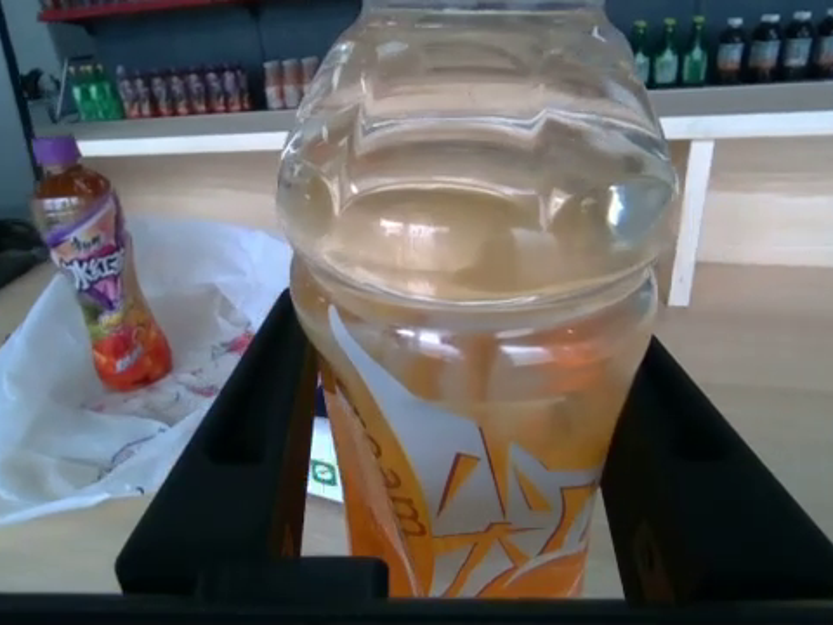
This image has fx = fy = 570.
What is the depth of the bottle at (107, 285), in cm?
46.5
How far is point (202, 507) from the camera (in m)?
0.072
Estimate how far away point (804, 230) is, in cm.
55.8
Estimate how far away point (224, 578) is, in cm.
6.1
